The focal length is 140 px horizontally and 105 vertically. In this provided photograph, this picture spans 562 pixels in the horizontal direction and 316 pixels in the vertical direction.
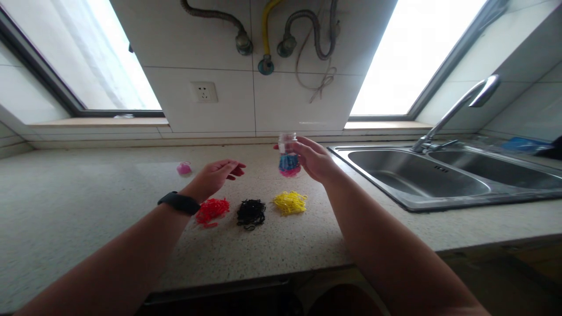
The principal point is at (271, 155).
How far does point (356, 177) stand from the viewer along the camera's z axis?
44.2 cm

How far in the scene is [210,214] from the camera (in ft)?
0.973

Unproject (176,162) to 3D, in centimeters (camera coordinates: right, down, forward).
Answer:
(-34.5, 3.3, 49.8)

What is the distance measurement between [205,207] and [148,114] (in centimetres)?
75.6

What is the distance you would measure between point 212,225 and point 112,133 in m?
0.725

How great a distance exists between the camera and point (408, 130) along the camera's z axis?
2.598ft

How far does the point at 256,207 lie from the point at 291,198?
89 millimetres

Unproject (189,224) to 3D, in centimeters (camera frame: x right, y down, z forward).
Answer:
(-16.9, 18.6, 28.0)

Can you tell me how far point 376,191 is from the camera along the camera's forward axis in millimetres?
382

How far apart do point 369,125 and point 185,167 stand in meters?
0.887

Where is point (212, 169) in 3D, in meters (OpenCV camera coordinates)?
(-0.124, 0.038, 0.285)

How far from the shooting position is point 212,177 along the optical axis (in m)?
0.276

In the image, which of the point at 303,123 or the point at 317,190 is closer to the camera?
the point at 317,190

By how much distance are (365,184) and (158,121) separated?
89.4cm

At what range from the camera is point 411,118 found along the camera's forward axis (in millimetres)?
866

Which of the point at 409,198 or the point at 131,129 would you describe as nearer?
the point at 409,198

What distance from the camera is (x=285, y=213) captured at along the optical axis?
304 millimetres

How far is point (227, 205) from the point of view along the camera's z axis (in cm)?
32.0

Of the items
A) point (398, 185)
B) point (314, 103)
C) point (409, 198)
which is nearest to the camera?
point (409, 198)

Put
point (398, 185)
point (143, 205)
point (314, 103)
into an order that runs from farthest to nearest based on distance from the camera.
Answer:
point (398, 185) > point (314, 103) > point (143, 205)

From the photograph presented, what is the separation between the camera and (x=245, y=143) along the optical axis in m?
0.678

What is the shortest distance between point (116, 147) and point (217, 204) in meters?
0.695

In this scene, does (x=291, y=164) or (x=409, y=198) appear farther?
(x=409, y=198)
